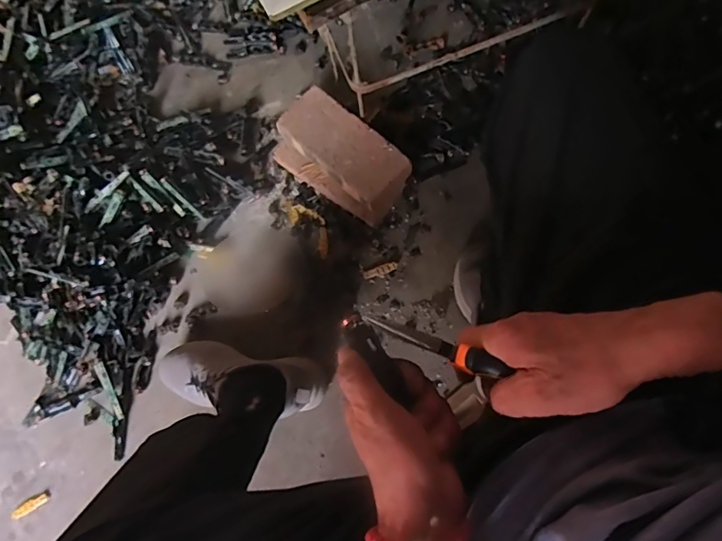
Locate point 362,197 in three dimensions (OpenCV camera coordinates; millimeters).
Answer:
(4, -116, 761)

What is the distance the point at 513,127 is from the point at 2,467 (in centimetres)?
90.5

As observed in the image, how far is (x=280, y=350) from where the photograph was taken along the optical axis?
2.677ft

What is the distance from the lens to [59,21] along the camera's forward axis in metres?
0.889

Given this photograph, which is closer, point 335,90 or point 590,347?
point 590,347

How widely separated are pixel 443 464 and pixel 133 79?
90.9 cm

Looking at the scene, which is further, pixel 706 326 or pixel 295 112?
pixel 295 112

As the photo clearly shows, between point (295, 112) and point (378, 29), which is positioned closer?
point (295, 112)

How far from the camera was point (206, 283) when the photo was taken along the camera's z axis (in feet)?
2.736

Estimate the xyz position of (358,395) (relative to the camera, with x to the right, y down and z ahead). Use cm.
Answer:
(-0.1, 7.7, 29.5)

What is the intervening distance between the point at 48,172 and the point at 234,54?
0.384 metres

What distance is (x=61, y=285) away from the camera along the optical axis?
2.553 feet

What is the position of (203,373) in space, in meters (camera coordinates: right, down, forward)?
(-0.230, 0.152, 0.718)

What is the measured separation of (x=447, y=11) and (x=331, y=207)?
43.7cm

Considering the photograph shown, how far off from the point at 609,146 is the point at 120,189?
29.74 inches

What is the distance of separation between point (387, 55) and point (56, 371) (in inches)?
31.05

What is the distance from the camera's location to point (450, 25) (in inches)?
35.09

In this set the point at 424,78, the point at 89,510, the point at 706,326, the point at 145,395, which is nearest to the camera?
the point at 706,326

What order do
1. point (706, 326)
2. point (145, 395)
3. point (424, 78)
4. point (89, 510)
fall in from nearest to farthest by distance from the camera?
point (706, 326) < point (89, 510) < point (145, 395) < point (424, 78)

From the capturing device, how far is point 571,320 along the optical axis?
289mm

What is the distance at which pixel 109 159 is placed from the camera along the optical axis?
2.830 ft

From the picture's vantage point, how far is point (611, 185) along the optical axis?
37.5cm

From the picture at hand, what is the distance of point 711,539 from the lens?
22.7 centimetres
